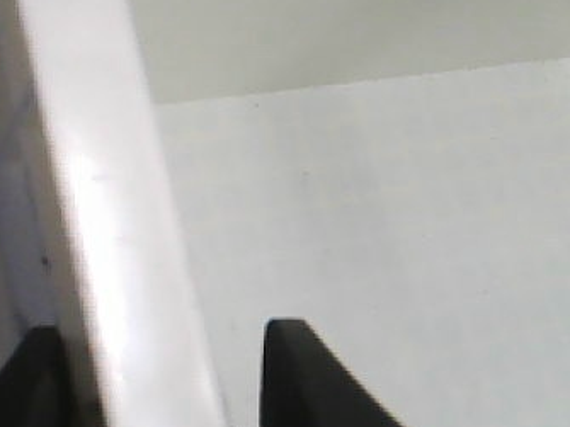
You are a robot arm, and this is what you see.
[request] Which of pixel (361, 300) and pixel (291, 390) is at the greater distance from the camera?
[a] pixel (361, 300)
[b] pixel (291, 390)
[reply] [a] pixel (361, 300)
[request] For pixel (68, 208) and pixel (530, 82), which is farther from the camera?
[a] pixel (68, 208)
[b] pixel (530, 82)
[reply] [b] pixel (530, 82)
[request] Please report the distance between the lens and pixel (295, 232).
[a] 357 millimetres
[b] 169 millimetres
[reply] [a] 357 millimetres
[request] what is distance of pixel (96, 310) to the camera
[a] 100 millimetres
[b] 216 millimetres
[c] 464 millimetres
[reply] [a] 100 millimetres
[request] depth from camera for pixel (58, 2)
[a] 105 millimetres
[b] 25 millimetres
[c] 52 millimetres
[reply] [a] 105 millimetres
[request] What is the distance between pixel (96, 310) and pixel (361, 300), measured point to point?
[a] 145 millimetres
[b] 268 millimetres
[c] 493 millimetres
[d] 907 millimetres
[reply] [b] 268 millimetres
